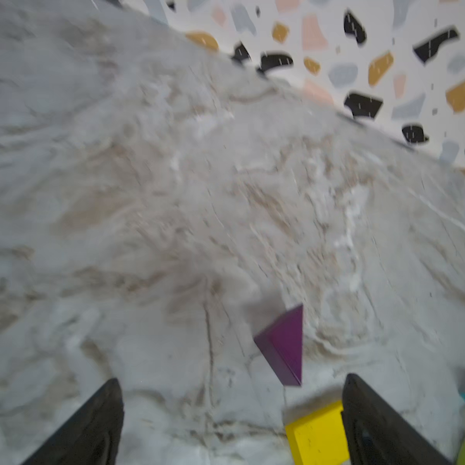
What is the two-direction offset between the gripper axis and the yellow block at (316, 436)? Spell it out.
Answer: six centimetres to the right, then eleven centimetres down
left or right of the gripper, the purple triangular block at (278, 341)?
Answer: right
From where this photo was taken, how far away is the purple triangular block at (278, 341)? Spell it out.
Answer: nineteen centimetres
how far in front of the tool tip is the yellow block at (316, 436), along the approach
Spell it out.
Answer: five centimetres
